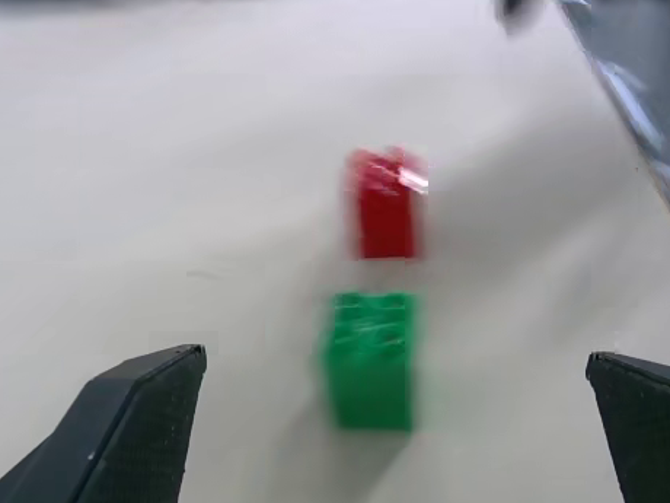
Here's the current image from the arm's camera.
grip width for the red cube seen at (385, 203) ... 3.2 centimetres.
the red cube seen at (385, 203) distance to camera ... 26.2 centimetres.
